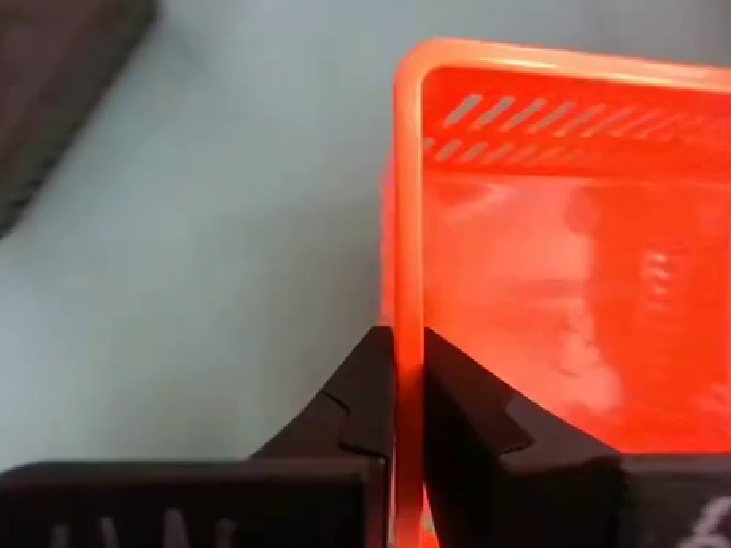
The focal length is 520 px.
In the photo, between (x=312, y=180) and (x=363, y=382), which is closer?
(x=363, y=382)

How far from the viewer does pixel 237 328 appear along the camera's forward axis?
16.5cm

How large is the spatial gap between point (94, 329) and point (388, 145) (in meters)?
0.109

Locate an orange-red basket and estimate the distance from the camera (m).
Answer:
(604, 286), 0.172 m

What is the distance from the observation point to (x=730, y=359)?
0.586 ft

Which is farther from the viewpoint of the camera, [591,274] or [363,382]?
[591,274]

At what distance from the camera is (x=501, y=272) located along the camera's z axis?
0.545 feet

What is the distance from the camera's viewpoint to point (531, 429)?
0.067m

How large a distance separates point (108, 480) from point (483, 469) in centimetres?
4.5

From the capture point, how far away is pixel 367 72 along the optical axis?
16.5cm

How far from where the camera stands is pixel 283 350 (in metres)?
0.166

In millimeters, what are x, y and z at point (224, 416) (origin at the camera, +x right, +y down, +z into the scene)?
(-44, 45, 165)

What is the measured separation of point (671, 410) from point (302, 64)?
0.168 m

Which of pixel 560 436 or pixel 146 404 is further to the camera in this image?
pixel 146 404

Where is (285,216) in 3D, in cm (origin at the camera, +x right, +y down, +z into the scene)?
(-2.5, -1.8, 16.5)

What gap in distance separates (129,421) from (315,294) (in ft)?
0.231

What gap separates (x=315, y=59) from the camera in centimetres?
16.4

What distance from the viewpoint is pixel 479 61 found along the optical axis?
0.094m
